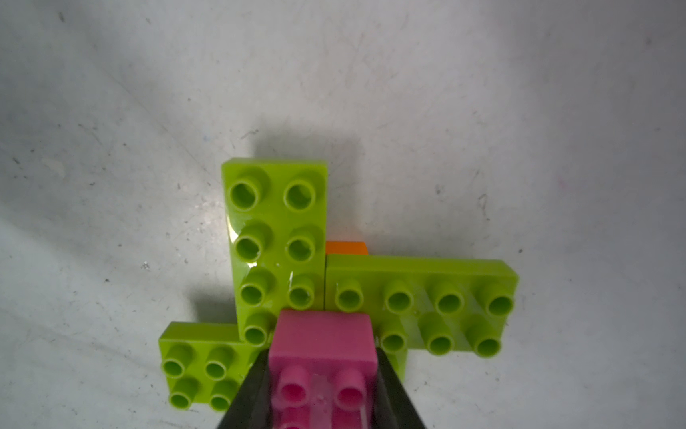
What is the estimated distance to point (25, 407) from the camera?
5.27 inches

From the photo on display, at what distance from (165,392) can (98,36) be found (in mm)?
149

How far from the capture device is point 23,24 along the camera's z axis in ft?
0.254

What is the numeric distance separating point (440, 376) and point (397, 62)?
13.0cm

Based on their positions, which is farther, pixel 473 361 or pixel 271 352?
pixel 473 361

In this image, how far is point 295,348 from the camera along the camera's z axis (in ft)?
0.253

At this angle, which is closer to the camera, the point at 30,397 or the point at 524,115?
the point at 524,115

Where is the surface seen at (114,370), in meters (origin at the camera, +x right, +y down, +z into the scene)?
(-0.114, 0.072, 0.127)

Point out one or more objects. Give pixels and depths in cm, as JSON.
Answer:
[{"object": "pink square brick", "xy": [324, 346], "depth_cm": 7.8}]

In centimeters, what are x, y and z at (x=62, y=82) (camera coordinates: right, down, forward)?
(-9.5, -4.1, 8.3)

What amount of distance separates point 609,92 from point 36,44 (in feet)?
0.612

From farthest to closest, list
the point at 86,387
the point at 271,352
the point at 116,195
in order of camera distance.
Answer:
the point at 86,387 > the point at 116,195 > the point at 271,352

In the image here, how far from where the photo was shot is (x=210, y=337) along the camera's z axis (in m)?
0.097

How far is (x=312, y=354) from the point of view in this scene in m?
0.076

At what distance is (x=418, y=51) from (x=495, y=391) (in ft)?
0.487

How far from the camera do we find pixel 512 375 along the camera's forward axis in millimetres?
135

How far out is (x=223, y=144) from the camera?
0.305ft

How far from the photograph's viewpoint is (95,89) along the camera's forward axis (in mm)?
85
